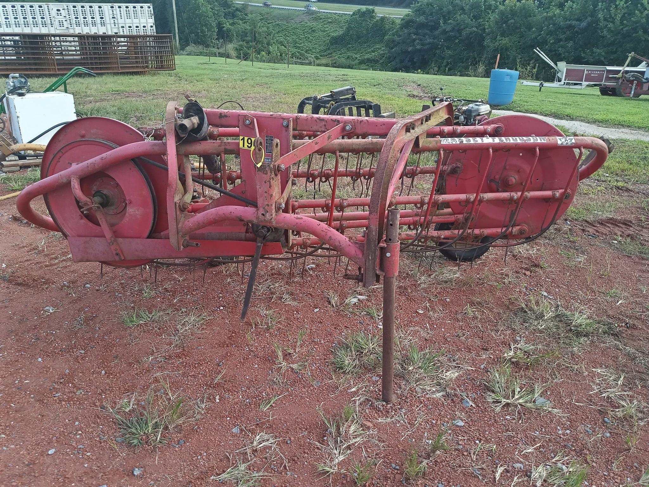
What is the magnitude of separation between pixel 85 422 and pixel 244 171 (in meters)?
1.64

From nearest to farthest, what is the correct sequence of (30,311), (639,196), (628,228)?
(30,311) < (628,228) < (639,196)

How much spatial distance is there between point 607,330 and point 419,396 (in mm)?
1600

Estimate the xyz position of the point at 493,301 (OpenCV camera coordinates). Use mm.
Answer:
(1329, 460, 3562)

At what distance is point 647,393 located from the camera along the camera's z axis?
2.66 m

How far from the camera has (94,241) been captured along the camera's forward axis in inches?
118

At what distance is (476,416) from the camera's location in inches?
97.4

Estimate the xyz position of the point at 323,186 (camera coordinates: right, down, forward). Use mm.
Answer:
(-19, -756, 5988)

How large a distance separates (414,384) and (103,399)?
1780 millimetres

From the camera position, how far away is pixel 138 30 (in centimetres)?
3092

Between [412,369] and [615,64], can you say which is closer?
[412,369]

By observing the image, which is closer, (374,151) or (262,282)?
(374,151)

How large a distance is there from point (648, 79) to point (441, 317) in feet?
57.9

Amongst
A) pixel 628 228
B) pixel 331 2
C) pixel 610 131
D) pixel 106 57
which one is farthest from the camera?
pixel 331 2

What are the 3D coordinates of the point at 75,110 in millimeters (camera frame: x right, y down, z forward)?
(-4948, -2649, 9008)

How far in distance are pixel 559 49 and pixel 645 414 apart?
30.6 m

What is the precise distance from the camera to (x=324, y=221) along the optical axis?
3379 mm

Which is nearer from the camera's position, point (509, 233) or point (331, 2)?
point (509, 233)

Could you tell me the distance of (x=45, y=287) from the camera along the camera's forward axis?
3.67 m

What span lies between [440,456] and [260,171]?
67.3 inches

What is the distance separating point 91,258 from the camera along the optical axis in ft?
10.0

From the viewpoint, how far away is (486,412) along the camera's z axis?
2.50 m

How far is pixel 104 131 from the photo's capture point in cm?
301
